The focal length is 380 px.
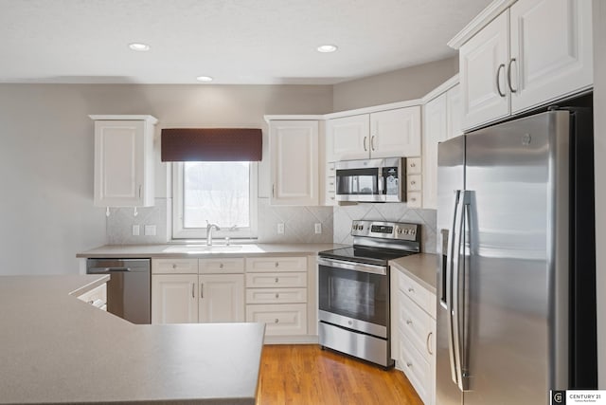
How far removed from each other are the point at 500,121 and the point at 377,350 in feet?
6.62

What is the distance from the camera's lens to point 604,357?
0.90 m

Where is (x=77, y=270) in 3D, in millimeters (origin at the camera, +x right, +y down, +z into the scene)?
(-2299, 694, 3910)

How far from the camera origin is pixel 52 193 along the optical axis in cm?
389

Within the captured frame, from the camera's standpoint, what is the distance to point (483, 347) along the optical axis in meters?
1.48

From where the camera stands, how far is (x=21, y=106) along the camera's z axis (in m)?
3.86

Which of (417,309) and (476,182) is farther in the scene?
(417,309)

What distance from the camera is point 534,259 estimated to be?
1201 mm

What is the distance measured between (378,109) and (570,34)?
6.90 ft

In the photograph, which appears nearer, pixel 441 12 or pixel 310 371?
pixel 441 12

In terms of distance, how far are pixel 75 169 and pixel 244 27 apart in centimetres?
245

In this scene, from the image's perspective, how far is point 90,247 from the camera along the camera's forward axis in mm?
3918

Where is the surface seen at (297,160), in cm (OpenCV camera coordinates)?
(-5, -40, 369)

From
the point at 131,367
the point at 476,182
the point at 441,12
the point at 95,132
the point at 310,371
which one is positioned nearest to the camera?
the point at 131,367

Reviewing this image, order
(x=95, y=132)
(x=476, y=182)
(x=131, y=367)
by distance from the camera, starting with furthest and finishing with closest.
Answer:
(x=95, y=132) → (x=476, y=182) → (x=131, y=367)

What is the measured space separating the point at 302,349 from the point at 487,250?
2.42 meters

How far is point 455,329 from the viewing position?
1597 millimetres

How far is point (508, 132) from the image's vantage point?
135 cm

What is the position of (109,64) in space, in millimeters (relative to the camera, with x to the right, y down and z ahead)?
(-1694, -1209, 3359)

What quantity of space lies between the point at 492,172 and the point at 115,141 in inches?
132

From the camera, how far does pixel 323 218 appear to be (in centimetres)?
402

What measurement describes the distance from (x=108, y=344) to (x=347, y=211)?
2927mm

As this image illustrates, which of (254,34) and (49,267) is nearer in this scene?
(254,34)
